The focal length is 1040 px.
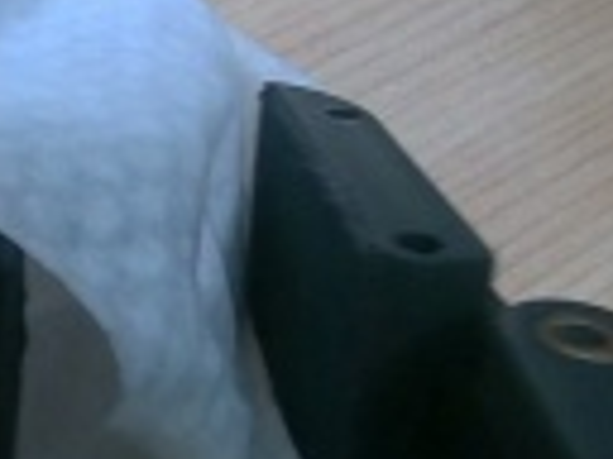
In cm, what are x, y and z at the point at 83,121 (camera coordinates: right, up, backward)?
(-1.8, 0.9, -8.2)

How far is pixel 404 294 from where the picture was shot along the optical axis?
7.5 centimetres

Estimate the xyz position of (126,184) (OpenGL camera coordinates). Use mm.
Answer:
(-14, 3, -80)

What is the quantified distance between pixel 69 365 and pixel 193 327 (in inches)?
0.62

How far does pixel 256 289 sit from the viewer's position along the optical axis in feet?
0.308

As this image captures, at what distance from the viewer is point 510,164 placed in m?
0.136

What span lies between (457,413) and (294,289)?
0.015 m

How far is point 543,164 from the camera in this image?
0.450 feet

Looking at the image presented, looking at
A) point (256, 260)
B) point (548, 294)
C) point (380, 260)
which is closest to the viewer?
point (380, 260)

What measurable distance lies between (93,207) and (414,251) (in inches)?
0.93

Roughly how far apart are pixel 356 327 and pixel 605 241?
66mm

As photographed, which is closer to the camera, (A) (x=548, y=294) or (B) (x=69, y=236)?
(B) (x=69, y=236)

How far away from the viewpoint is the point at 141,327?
3.15 inches

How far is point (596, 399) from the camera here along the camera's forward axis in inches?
2.72

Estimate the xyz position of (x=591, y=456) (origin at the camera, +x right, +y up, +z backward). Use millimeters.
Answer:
(15, -12, -64)

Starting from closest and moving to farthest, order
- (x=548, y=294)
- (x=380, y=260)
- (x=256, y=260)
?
1. (x=380, y=260)
2. (x=256, y=260)
3. (x=548, y=294)

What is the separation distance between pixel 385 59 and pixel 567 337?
7.2cm

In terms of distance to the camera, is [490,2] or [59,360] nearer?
[59,360]

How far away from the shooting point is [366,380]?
7.6cm

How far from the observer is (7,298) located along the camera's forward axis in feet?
0.248

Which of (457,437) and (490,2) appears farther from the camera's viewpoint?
(490,2)

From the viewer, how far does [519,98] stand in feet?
0.463
